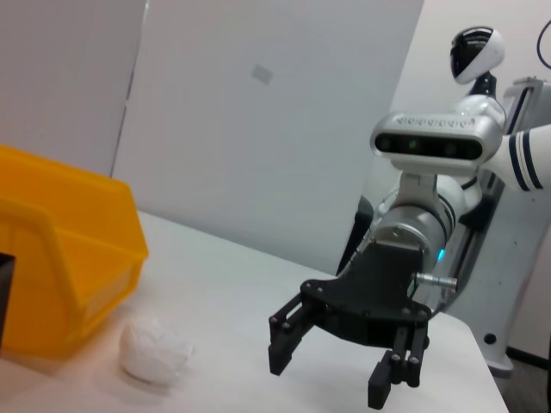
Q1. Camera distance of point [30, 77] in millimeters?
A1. 603 mm

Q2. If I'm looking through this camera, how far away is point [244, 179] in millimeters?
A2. 849 mm

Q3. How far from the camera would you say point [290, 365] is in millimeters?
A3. 502 mm

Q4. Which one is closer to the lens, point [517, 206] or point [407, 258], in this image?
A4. point [407, 258]

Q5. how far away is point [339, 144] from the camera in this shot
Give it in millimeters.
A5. 821 mm

